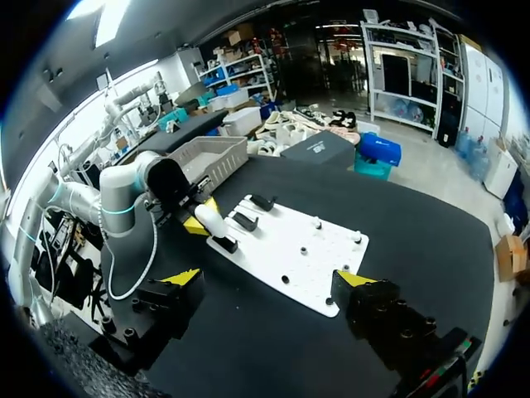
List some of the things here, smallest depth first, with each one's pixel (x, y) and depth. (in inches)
white pegboard: [296, 254]; 11.7 in
black plastic clip: [231, 246]; 11.9 in
black plastic clip: [241, 219]; 13.8 in
black plastic clip: [266, 205]; 14.5 in
gray plastic crate: [217, 157]; 18.6 in
dark gray box: [325, 147]; 29.9 in
teal plastic bin: [362, 165]; 43.8 in
white storage bin: [241, 122]; 63.8 in
white storage bin: [241, 96]; 92.1 in

